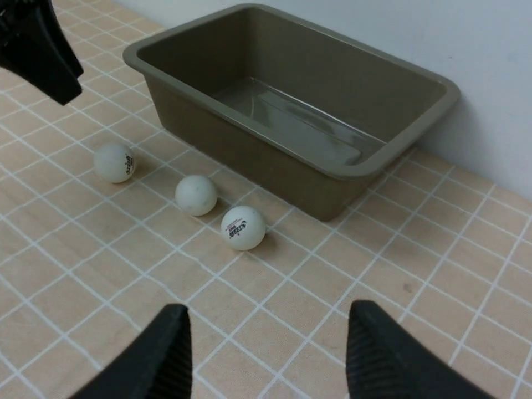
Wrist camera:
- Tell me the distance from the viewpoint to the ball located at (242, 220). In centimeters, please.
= 44.0
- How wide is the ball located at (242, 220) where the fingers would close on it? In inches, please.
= 1.6
